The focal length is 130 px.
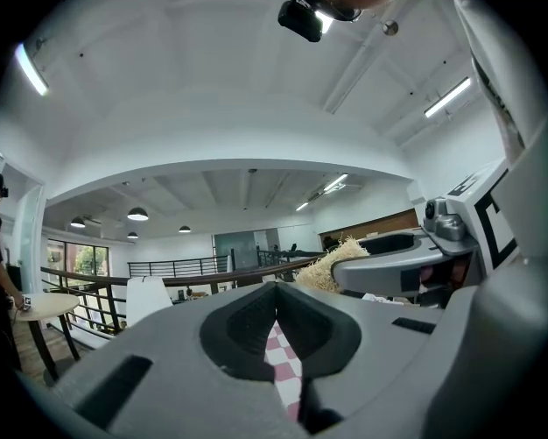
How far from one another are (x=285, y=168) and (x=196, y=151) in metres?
1.11

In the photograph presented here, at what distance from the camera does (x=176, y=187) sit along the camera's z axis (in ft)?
13.13

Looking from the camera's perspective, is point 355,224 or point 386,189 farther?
point 355,224

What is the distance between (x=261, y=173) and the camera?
14.333 ft

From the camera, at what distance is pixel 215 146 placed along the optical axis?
1.31 meters

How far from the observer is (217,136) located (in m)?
1.35

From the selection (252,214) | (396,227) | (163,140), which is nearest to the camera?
(163,140)

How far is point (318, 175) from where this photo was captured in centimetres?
468.6

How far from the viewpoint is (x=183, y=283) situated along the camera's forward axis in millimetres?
987

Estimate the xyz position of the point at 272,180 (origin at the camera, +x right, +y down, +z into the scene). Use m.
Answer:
(-0.049, -1.481, 4.825)

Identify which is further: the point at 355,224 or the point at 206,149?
the point at 355,224

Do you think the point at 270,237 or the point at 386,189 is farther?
the point at 270,237

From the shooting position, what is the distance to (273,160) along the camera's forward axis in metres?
1.48

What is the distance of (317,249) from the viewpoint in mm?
7185

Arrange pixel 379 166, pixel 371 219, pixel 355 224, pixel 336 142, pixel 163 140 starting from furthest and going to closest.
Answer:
1. pixel 355 224
2. pixel 371 219
3. pixel 379 166
4. pixel 336 142
5. pixel 163 140

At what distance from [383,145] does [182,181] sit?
232.39 inches

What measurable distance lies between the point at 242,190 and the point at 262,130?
3.87m

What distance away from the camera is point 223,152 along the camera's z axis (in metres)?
1.32

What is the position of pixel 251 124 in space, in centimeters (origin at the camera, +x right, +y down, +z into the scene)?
(-29.6, -125.4, 151.3)

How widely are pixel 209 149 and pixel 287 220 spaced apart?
603.9 centimetres

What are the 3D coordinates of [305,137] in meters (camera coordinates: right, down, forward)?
(0.463, -1.191, 1.698)

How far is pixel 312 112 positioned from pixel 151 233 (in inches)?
314.20

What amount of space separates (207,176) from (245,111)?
9.994ft
